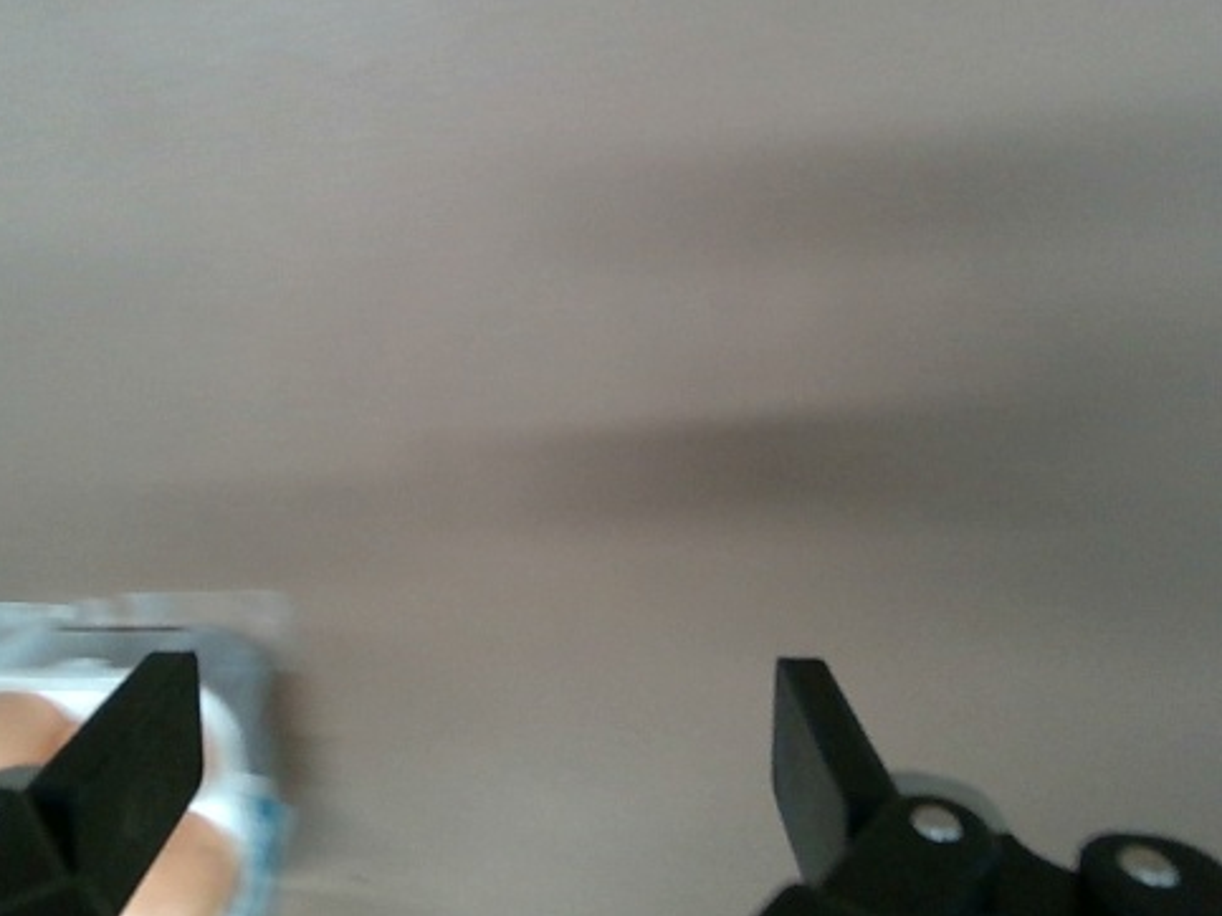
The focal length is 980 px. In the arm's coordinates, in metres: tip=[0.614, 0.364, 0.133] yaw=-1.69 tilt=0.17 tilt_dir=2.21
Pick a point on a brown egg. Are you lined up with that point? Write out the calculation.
Brown egg: pixel (6, 730)
Going straight down, the gripper lands at: (574, 418)
Gap right in the image ≈ -0.173 m
Gap up in the image ≈ -0.094 m
Image right, in the arm's axes = (cos(yaw), sin(yaw)) = (cos(-1.69), sin(-1.69)) = (-0.119, -0.993)
Image up, in the arm's axes = (-sin(yaw), cos(yaw)) = (0.993, -0.119)
Move = gap right × image right + gap up × image up = -0.173 × (-0.119, -0.993) + (-0.094) × (0.993, -0.119) = (-0.073, 0.183) m
Target = tip + move = (0.614, 0.364) + (-0.073, 0.183) = (0.541, 0.547) m
Distance to move = √((-0.073)² + 0.183²) = 0.197 m
Lined up (within 0.02 m)? 0.197 ≥ 0.02, so no
